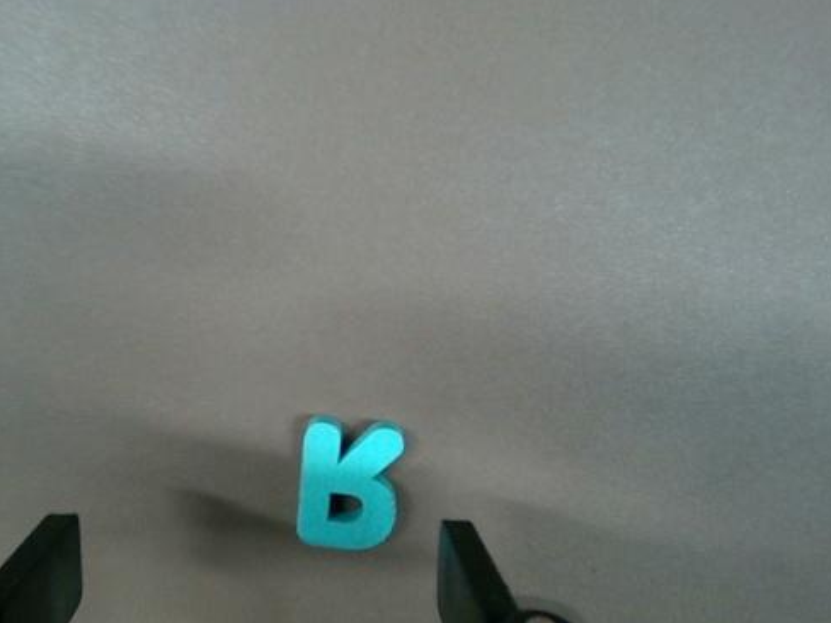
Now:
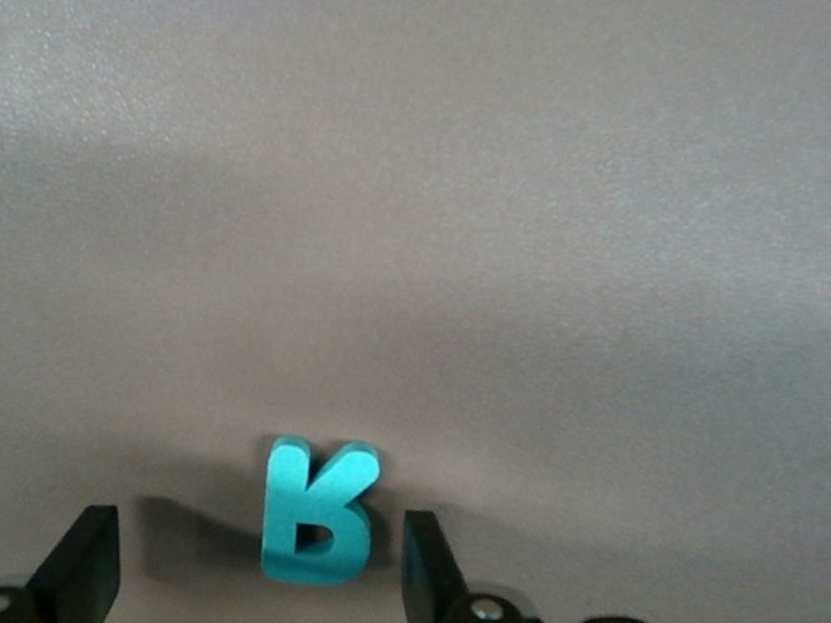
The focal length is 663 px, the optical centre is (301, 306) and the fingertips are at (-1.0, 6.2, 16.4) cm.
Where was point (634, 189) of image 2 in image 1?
[633, 194]
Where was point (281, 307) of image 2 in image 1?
[315, 300]
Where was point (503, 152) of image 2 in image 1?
[515, 161]
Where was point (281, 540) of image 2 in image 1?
[315, 509]
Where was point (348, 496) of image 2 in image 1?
[375, 469]
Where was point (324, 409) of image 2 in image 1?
[354, 391]
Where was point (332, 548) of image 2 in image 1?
[362, 516]
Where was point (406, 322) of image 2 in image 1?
[427, 313]
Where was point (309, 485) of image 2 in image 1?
[340, 460]
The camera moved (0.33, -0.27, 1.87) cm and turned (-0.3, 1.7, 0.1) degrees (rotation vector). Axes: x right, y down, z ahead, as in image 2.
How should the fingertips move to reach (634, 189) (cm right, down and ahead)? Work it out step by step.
In image 1: (633, 194)
Lens distortion: small
With the camera's turn undone = (633, 194) rotated by (0.3, -1.7, -0.1) degrees = (609, 191)
Disparity in x = 609 − 634 = -25 px
Pixels from centre = 609 − 301 = 308 px
Depth = (focal length × move right − pixels from centre × move ahead) ÷ disparity = (663 × 0.33 − 308 × 1.87) ÷ (-25) = (218.79 − 575.96) ÷ (-25) = -357.17 ÷ (-25) = 14.3 cm
Right of the camera = (x − centre x) × depth ÷ focal length = (634 − 301) × 14.3 ÷ 663 = 7.2 cm
Down from the camera = (y − centre y) × depth ÷ focal length = (189 − 306) × 14.3 ÷ 663 = -2.5 cm
From the fingertips = (right, down, depth) − fingertips = (7.2, -2.5, 14.3) − (-1.0, 6.2, 16.4) = (8.2, -8.7, -2.1) cm
Is that point where the fingertips would close? no
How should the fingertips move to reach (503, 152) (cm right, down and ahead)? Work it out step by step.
In image 1: (515, 161)
Lens distortion: small
With the camera's turn undone = (515, 161) rotated by (0.3, -1.7, -0.1) degrees = (493, 158)
Disparity in x = 493 − 503 = -10 px
Pixels from centre = 493 − 301 = 192 px
Depth = (focal length × move right − pixels from centre × move ahead) ÷ disparity = (663 × 0.33 − 192 × 1.87) ÷ (-10) = (218.79 − 359.04) ÷ (-10) = -140.25 ÷ (-10) = 14.0 cm
Right of the camera = (x − centre x) × depth ÷ focal length = (503 − 301) × 14.0 ÷ 663 = 4.3 cm
Down from the camera = (y − centre y) × depth ÷ focal length = (152 − 306) × 14.0 ÷ 663 = -3.3 cm
From the fingertips = (right, down, depth) − fingertips = (4.3, -3.3, 14.0) − (-1.0, 6.2, 16.4) = (5.3, -9.5, -2.4) cm
Is that point where the fingertips would close? no
